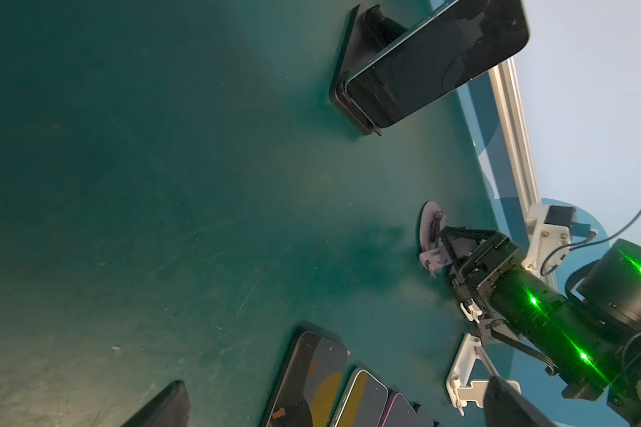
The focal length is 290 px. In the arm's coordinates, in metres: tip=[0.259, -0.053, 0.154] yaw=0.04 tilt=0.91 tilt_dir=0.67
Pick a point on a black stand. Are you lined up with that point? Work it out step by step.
Black stand: at (366, 40)
Going straight down, the gripper lands at: (177, 308)
Offset right in the image: about 0.183 m
Offset up in the image: about 0.237 m
Image right, in the arm's axes = (cos(yaw), sin(yaw)) = (cos(0.04), sin(0.04)) = (0.999, 0.040)
Image up, in the arm's axes = (-sin(yaw), cos(yaw)) = (-0.040, 0.999)
Move = offset right * image right + offset up * image up = 0.183 * (0.999, 0.040) + 0.237 * (-0.040, 0.999) = (0.173, 0.244) m
Target = tip + move = (0.259, -0.053) + (0.173, 0.244) = (0.432, 0.191) m
Distance to move = sqrt(0.173^2 + 0.244^2) = 0.299 m
Lined up (within 0.02 m)? 0.299 >= 0.02, so no
